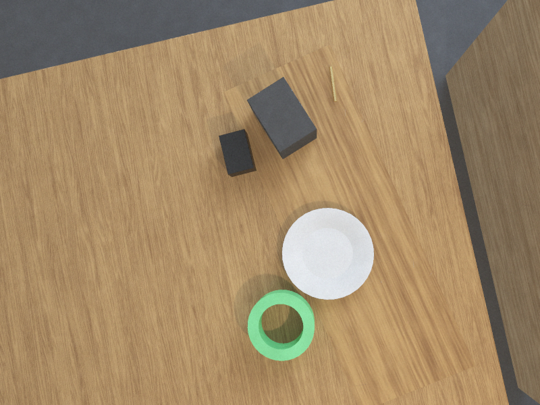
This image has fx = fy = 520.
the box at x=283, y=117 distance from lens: 33.7 in.
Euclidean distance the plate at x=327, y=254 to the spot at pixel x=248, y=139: 9.8 in.
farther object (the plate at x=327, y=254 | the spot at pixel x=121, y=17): The spot at pixel x=121, y=17.
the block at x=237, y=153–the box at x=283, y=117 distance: 4.2 in.
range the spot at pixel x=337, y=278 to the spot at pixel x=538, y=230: 24.3 in.
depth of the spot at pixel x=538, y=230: 48.4 in.
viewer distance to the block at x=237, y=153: 35.5 in.
